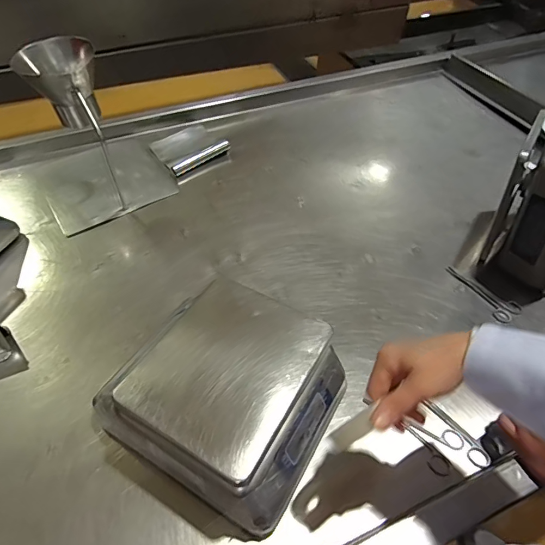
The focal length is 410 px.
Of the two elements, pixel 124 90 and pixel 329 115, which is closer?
pixel 329 115

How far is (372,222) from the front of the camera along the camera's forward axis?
2.803ft

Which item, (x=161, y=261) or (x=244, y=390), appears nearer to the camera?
(x=244, y=390)

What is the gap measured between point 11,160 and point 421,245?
98.2cm

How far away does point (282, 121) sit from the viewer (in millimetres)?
1058

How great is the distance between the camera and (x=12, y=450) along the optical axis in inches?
21.64

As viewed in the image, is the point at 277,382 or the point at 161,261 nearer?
the point at 277,382

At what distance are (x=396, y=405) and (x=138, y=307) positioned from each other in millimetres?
484

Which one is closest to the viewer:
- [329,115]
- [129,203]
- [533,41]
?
[129,203]

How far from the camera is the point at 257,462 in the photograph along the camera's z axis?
0.421m

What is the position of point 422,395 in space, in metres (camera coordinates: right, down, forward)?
(0.134, 0.110, 0.371)

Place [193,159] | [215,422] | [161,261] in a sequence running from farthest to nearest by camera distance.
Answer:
[193,159] → [161,261] → [215,422]

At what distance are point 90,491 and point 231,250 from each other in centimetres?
45.8

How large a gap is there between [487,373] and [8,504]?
576 mm

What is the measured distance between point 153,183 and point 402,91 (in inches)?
30.11

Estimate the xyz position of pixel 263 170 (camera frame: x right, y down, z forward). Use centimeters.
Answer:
(-2.1, -23.4, 94.1)

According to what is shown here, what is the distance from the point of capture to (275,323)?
53.7cm

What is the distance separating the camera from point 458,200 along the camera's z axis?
36.08 inches

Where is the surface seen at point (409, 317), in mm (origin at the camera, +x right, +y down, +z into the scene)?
(229, 75, 695)

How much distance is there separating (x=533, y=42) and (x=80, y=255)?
157.8cm

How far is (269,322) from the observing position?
0.537m

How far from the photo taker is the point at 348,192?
0.922 metres

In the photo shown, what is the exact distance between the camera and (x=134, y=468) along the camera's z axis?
1.724 feet
